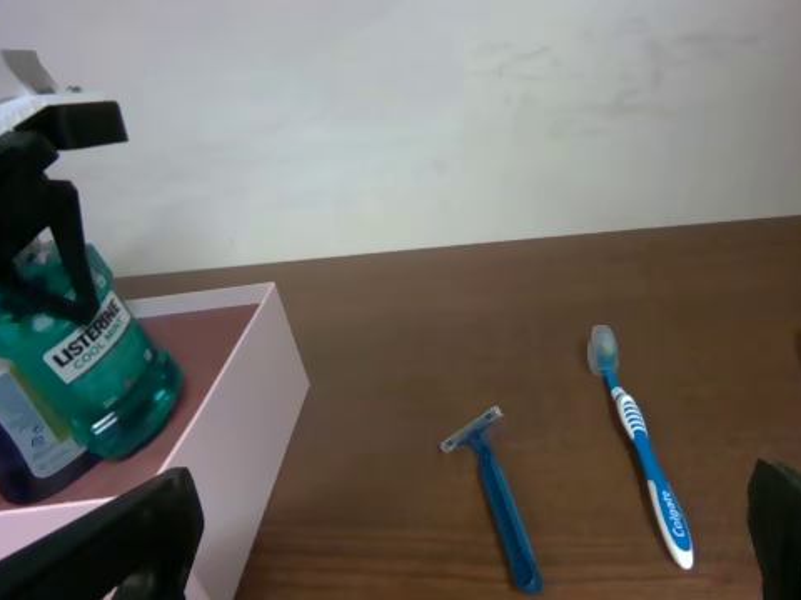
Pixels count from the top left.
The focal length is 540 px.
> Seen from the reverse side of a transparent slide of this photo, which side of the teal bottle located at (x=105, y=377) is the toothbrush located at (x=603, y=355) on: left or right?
left
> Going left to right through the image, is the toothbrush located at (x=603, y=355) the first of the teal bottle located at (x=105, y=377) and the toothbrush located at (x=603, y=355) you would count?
no
